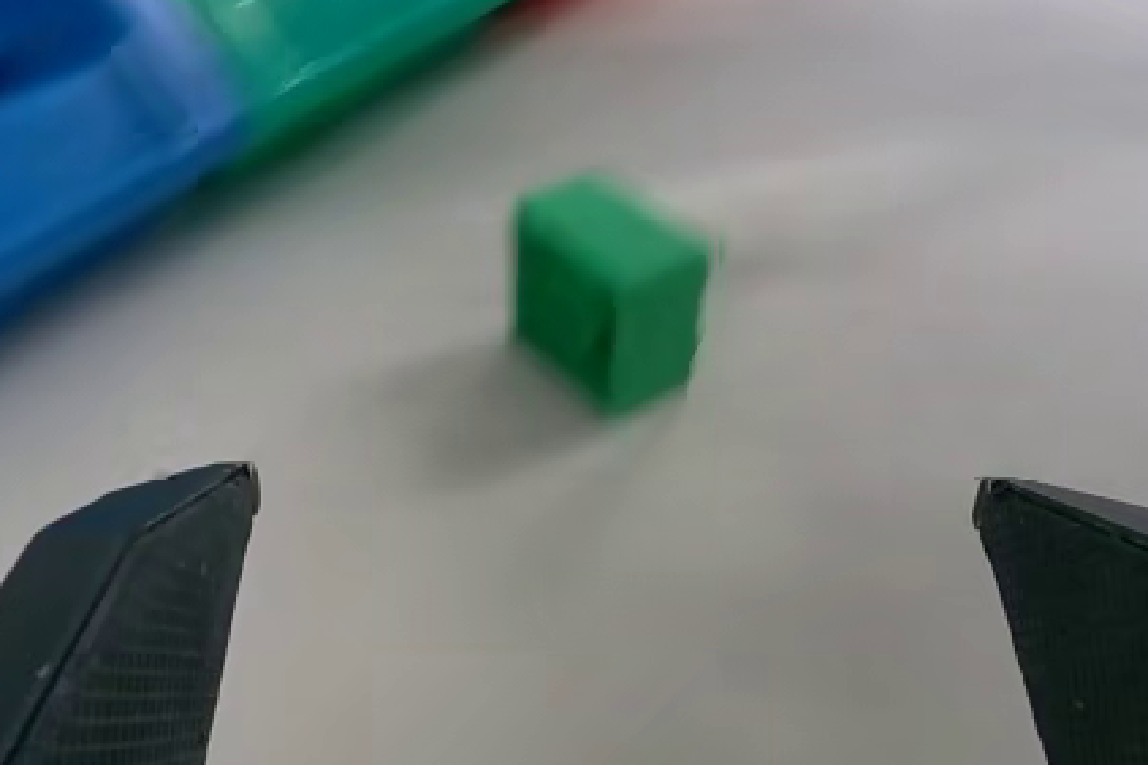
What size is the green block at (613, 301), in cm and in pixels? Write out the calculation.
True span ≈ 3.9 cm
Opposite edges: (613, 185), (613, 410)
Span in the image = 410 - 185 = 225 px
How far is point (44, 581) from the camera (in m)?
0.070
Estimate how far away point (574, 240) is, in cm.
17.4
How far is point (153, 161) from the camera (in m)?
0.184
